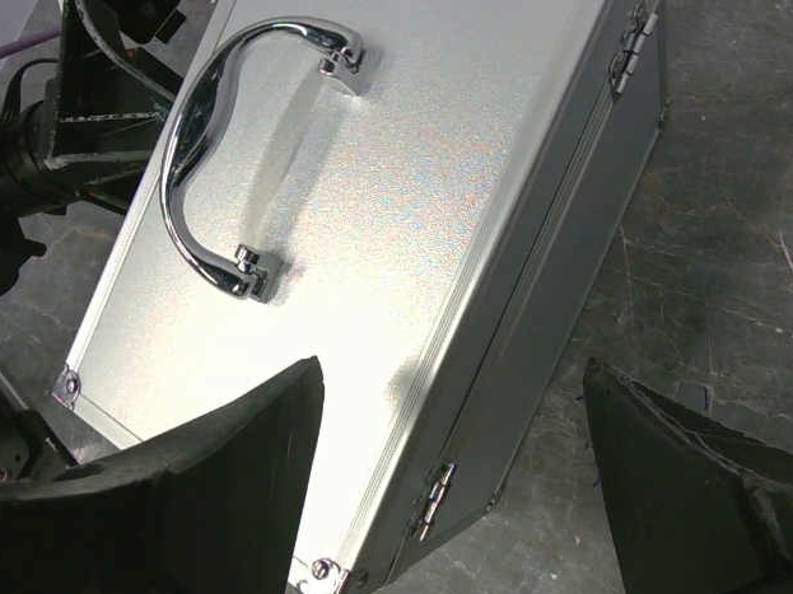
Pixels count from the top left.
State the distance between the gripper fingertips and the latch @ column 439, row 489. Reply in plain English.
=> Right now, the latch @ column 439, row 489 is 3.0 inches from the gripper tips.
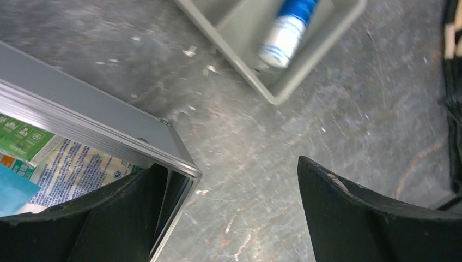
State the distance between the gripper fingertips and the blue-and-white roll @ column 279, row 46. Reply in plain English.
=> Right now, the blue-and-white roll @ column 279, row 46 is 4.7 inches from the gripper tips.
